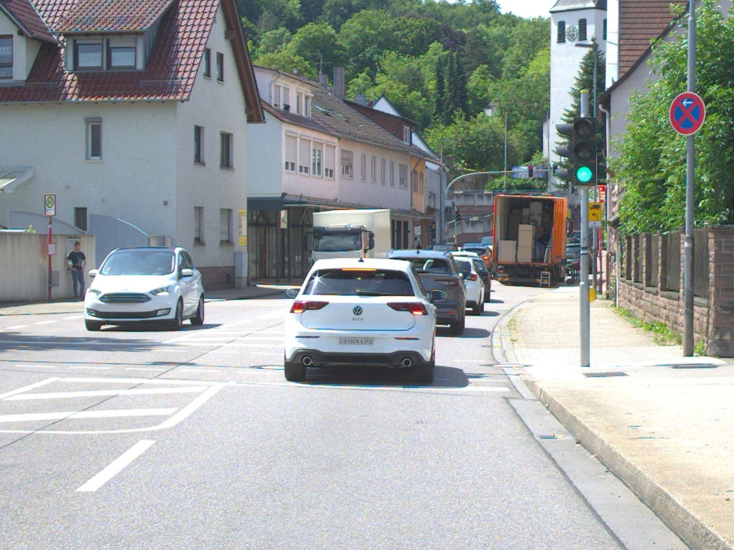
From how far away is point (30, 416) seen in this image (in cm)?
1574

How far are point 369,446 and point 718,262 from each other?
13.0 metres

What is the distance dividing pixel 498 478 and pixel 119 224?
50.1 metres

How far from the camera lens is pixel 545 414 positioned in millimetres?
17458

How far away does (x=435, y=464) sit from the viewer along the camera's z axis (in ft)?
43.0

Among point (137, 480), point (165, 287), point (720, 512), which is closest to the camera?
point (720, 512)

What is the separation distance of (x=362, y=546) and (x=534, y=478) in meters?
3.21

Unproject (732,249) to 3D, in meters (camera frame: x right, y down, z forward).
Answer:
(4.92, -0.34, 23.75)

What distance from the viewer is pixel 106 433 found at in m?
14.4

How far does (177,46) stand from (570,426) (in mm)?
49175

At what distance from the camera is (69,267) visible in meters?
51.4

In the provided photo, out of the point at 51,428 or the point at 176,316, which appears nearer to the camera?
the point at 51,428

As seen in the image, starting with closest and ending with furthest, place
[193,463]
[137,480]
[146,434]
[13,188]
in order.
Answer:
[137,480]
[193,463]
[146,434]
[13,188]

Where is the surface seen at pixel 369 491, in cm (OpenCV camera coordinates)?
(1, 139, 1142)

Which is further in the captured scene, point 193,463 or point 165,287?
point 165,287

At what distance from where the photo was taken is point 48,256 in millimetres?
50321

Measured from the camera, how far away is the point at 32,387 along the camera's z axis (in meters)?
19.1

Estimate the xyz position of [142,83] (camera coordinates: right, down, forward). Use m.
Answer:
(-7.86, -6.65, 62.33)

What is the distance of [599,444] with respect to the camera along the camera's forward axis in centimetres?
1460

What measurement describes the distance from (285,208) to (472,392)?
5638cm

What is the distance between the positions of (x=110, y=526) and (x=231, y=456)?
338 centimetres

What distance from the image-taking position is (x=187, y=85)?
6210cm

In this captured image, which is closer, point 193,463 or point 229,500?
point 229,500
